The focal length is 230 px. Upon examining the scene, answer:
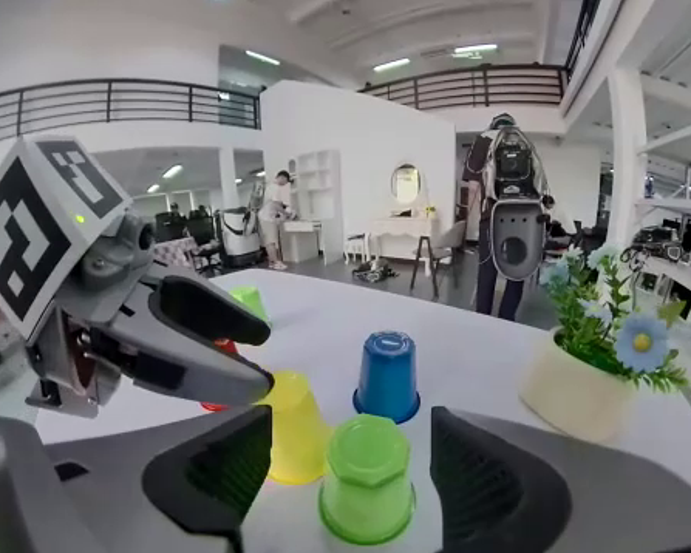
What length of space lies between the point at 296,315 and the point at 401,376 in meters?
0.31

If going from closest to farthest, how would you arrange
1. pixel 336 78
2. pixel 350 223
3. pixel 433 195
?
1. pixel 433 195
2. pixel 350 223
3. pixel 336 78

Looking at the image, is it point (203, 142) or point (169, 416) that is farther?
point (203, 142)

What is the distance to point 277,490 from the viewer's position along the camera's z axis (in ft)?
0.47

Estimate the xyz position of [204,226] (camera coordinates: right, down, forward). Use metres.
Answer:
(-2.635, -0.969, 4.007)

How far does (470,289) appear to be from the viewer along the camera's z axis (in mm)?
2650

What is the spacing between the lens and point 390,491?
9.5cm

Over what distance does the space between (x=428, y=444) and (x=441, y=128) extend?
4042 millimetres

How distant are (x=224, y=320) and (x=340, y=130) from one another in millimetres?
4599

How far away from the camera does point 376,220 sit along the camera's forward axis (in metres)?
3.57

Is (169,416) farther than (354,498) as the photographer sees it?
Yes

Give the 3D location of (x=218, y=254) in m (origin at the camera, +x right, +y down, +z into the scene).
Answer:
(-2.551, -0.474, 4.403)

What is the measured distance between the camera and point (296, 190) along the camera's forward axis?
4573 millimetres

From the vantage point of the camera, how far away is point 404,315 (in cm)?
44.0

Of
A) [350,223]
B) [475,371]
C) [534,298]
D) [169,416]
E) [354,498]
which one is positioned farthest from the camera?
[350,223]

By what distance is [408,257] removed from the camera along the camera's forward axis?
3.84m

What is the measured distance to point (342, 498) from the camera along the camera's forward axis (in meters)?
0.10

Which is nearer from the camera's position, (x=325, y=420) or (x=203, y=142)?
(x=325, y=420)

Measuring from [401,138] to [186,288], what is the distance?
13.541ft

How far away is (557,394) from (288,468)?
0.26m

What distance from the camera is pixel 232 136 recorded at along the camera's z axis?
14.418 ft

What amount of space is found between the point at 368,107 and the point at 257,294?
4366 millimetres

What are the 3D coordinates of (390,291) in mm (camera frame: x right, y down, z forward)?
(538, 174, 2766)
